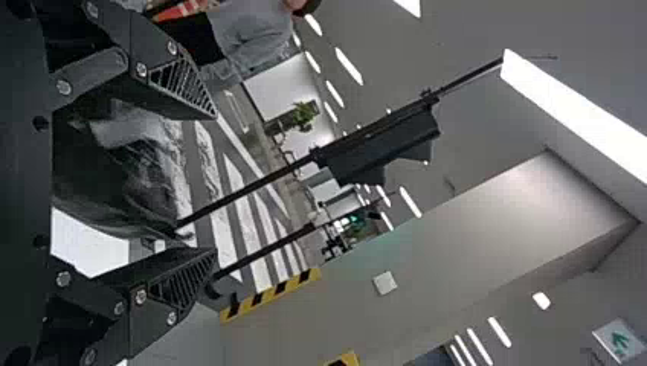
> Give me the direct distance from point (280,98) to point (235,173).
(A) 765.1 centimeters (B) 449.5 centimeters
B
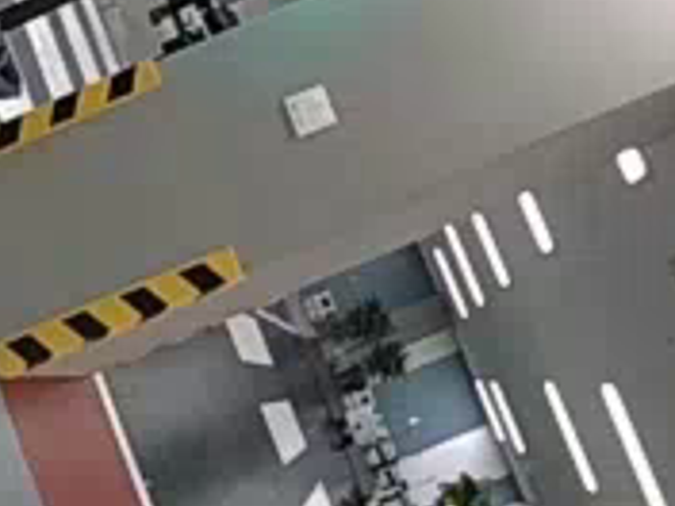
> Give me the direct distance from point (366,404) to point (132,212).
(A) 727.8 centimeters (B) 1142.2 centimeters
A
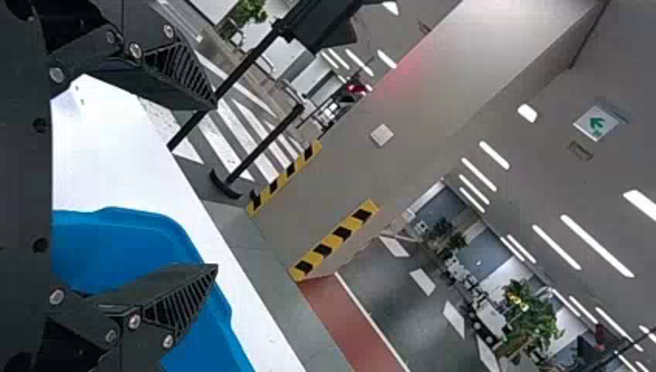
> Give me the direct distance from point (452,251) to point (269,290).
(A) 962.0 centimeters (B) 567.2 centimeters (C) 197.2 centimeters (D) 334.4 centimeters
A
